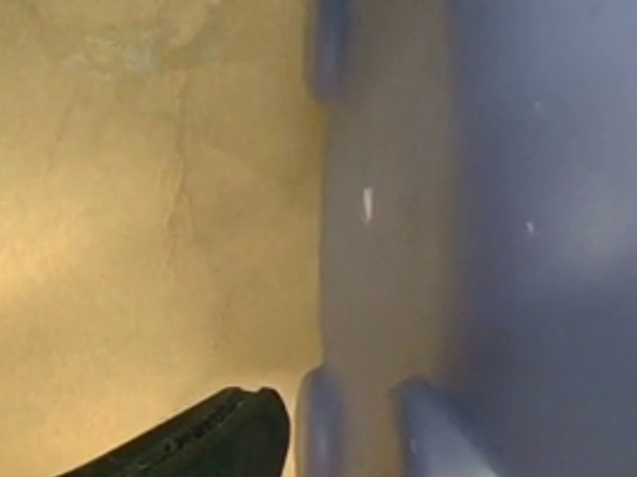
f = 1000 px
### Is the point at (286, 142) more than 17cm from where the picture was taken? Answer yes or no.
yes

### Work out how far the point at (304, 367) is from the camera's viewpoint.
roughly 33.6cm

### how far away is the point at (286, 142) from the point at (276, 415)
roughly 18.0cm

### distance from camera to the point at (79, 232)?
roughly 31.6cm

